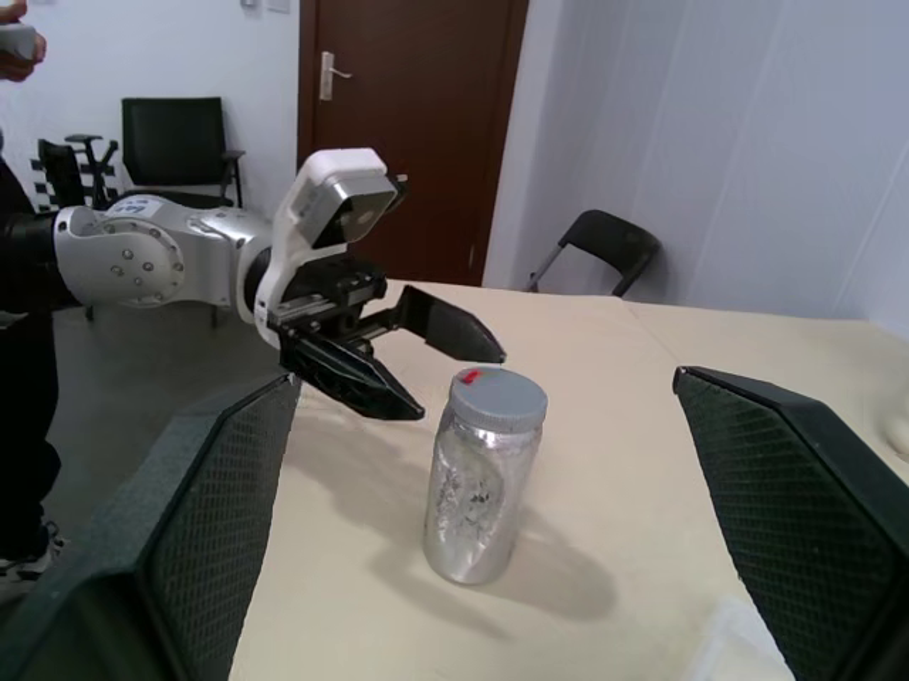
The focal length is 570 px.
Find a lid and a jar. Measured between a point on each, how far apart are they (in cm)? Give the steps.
Lid: pixel (497, 400), depth ≈ 28.8 cm
Jar: pixel (490, 429), depth ≈ 28.2 cm
Offset in the image plane ≈ 1.4 cm
Depth offset = 28.8 - 28.2 = 0.6 cm
Total distance = √(offset in the image plane² + depth offset²) = √(1.4² + 0.6²) = 1.5 cm
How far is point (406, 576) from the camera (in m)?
0.316
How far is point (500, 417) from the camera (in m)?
0.280
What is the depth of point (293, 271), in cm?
27.9
